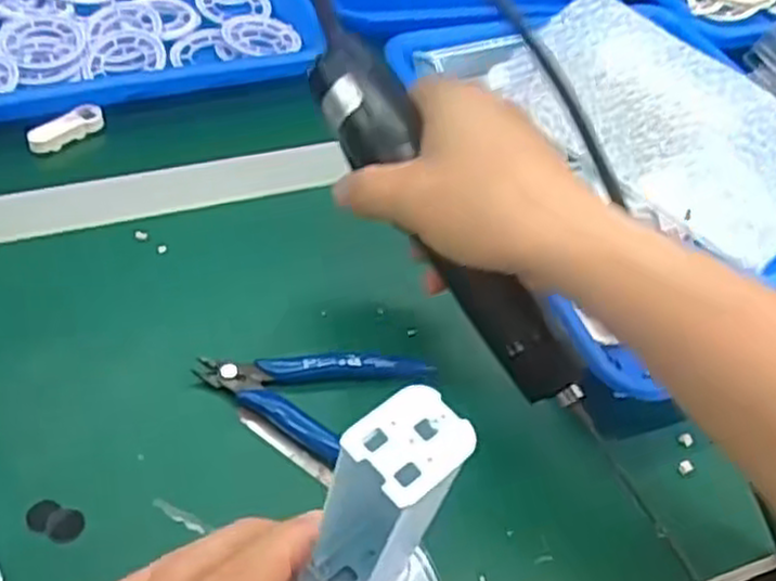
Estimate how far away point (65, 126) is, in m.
0.528
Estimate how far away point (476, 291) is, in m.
0.379
